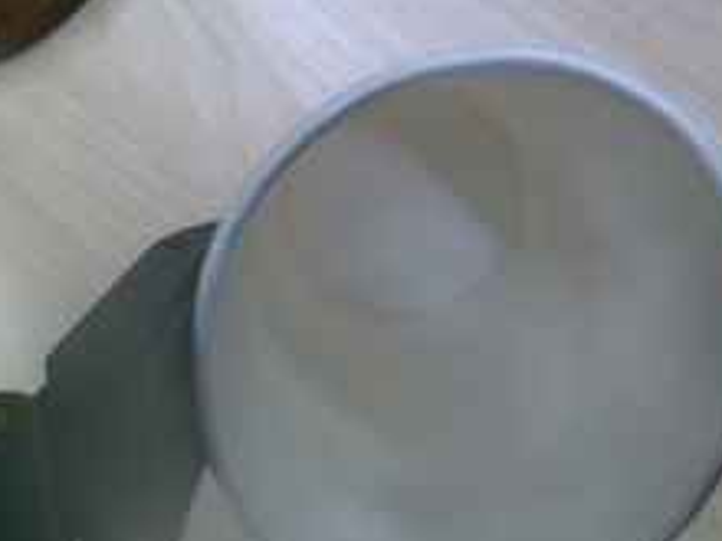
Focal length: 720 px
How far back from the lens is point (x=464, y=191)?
15.3cm
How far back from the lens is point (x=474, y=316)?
14.4cm
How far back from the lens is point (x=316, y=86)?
16.7cm
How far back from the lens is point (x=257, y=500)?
8.3cm
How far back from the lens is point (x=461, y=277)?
15.8cm
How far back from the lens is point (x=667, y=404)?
9.1cm
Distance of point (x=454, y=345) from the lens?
13.6cm
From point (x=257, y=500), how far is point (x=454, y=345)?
6.2cm
